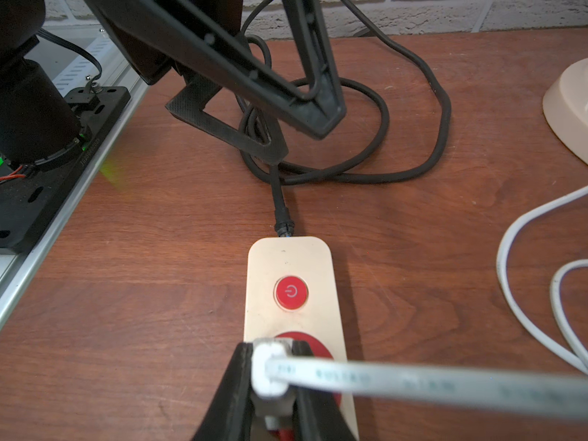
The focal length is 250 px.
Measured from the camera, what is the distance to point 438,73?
0.276 metres

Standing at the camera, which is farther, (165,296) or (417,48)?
(417,48)

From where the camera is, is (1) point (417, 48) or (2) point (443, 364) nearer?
(2) point (443, 364)

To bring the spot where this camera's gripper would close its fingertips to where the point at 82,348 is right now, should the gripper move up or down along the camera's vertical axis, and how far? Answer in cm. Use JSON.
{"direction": "down", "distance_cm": 1.9}

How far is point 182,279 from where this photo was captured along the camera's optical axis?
154mm

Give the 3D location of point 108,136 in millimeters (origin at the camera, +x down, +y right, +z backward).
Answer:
(-78, -185, -230)

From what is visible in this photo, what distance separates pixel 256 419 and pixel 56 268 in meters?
0.170

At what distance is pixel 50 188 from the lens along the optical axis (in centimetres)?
18.2

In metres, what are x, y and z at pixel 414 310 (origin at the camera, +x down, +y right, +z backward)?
(0.047, 0.067, -0.145)

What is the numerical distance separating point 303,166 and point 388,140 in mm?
80

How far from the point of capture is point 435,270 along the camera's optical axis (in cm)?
15.8

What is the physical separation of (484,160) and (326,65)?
181 mm

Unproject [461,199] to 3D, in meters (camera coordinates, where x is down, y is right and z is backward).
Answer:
(-0.014, 0.118, -0.187)

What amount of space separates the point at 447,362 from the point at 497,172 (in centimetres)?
14.4

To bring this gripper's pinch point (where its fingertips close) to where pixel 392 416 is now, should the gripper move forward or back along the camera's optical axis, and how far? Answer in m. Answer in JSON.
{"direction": "forward", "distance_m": 0.024}

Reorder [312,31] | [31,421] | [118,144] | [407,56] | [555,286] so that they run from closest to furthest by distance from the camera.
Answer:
[312,31]
[31,421]
[555,286]
[118,144]
[407,56]

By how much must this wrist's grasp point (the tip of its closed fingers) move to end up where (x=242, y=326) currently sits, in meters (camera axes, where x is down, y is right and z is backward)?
(0.007, -0.023, -0.044)

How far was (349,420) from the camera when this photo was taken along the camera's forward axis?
64 mm

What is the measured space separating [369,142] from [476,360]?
156 mm

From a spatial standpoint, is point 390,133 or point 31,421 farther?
point 390,133

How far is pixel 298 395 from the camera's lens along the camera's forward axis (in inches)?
2.71

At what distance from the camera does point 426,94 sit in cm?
25.6

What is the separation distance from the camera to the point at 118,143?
22.3 cm

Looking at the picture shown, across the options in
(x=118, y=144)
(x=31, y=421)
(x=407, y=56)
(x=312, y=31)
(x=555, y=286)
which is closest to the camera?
(x=312, y=31)

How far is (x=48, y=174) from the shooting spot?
190 mm

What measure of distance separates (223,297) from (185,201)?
0.080 m

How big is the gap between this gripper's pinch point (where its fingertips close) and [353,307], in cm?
6.5
